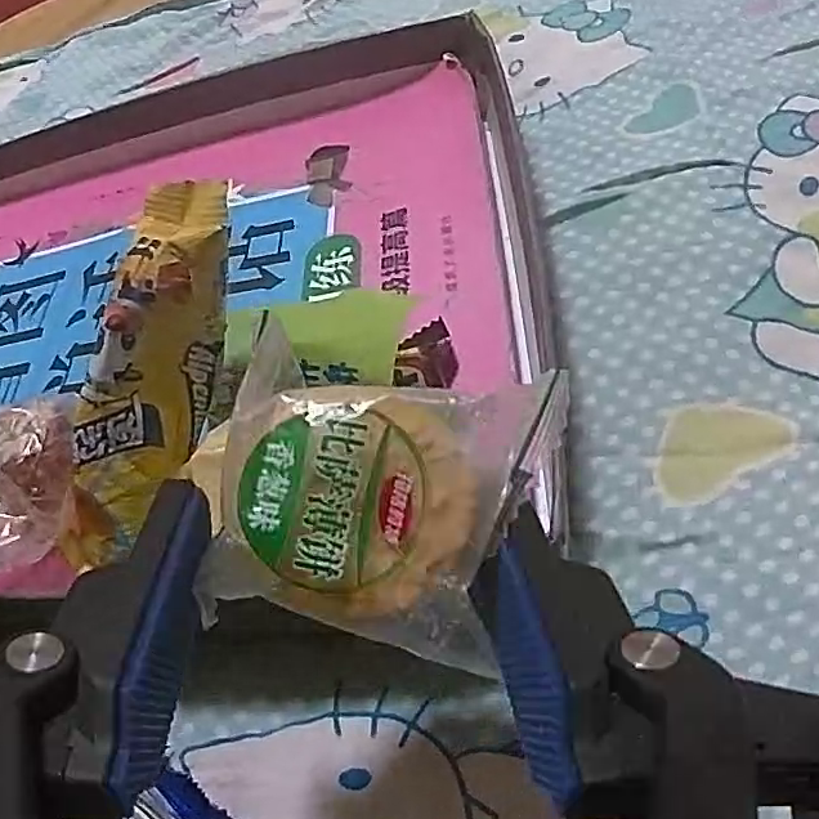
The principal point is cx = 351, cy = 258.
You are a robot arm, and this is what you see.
Q1. What would the coordinates of the yellow snack pack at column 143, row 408 be in the camera's reference frame (x right, y down, z forward), in inches?
A1. (-1.9, 1.1, 7.4)

